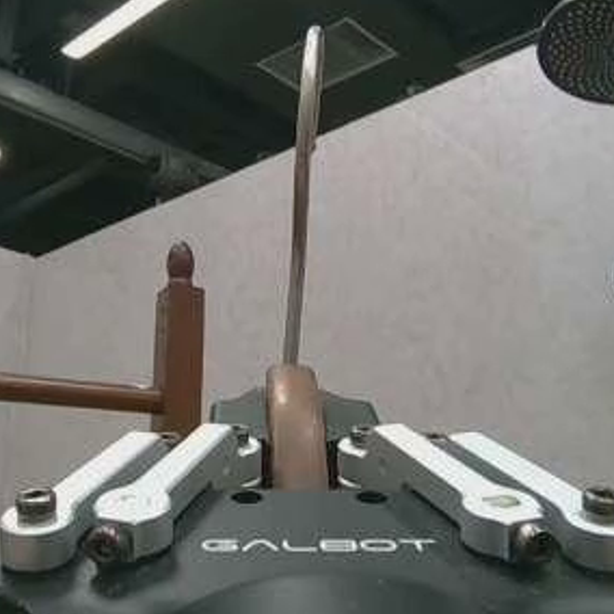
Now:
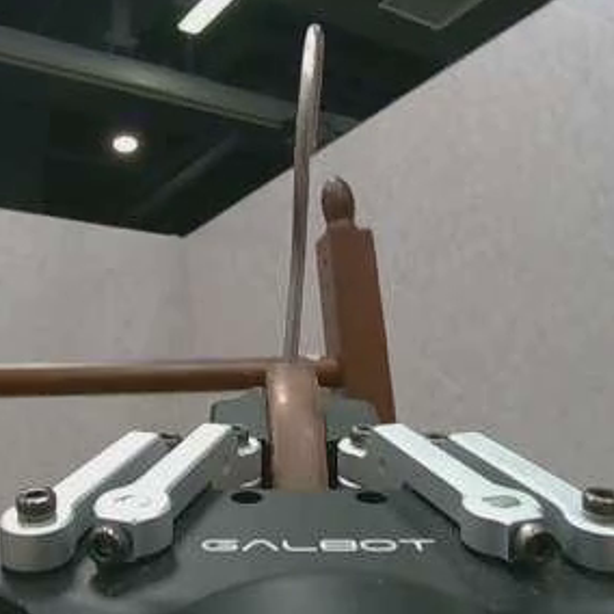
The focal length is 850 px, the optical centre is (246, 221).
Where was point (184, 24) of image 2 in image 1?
[68, 49]
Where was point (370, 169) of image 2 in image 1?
[222, 222]
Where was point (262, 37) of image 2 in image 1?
[140, 74]
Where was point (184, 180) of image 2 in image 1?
[43, 198]
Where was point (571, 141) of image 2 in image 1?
[396, 227]
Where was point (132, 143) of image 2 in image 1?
out of view
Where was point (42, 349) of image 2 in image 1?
out of view
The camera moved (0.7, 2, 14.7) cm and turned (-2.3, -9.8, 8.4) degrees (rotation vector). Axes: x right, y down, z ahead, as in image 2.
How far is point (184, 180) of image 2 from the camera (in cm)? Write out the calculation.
Same point in image 1: (43, 198)
Lens distortion: small
Without the rotation = (43, 198) rotated by (2.3, 9.8, -8.4) degrees = (188, 184)
Disparity in x = 188 - 184 = 4 px, too small to triangulate
Depth by eye ≈ 591.0 cm
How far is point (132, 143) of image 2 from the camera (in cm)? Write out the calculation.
Same point in image 1: out of view, so can't triangulate
Depth by eye ≈ 567.2 cm
